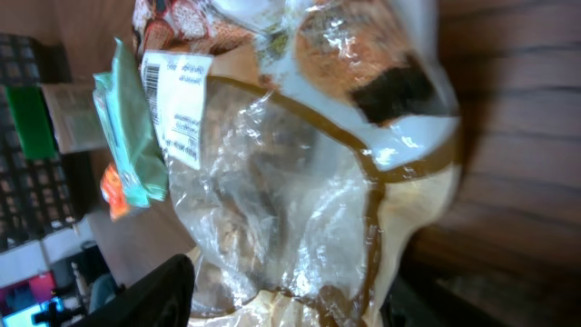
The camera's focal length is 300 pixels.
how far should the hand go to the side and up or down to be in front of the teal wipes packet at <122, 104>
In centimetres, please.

left 12.1 / up 2.1

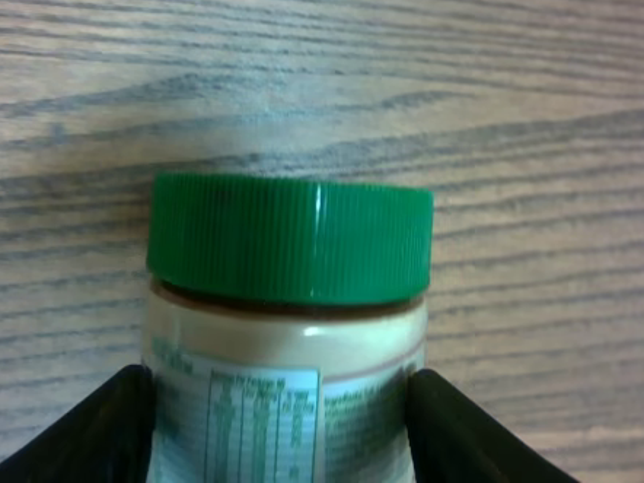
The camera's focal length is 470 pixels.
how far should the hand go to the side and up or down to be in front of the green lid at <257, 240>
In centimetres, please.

left 0.4 / up 3.9

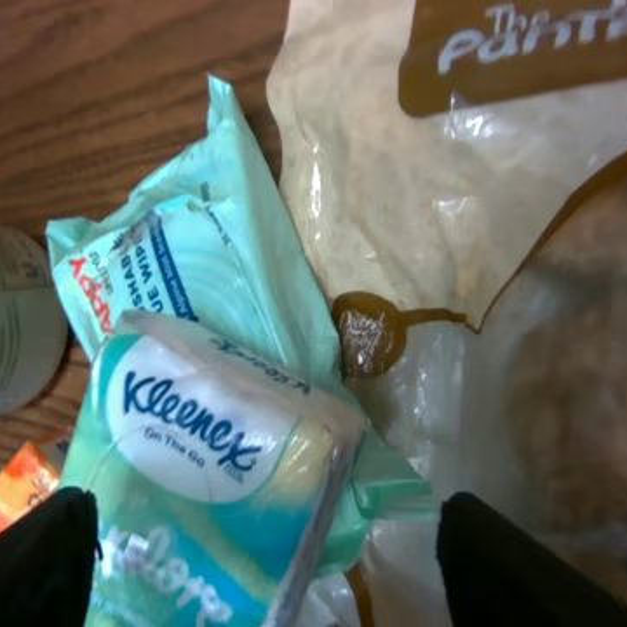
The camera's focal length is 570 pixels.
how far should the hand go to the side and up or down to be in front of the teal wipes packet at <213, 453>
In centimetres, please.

left 1.0 / up 0.7

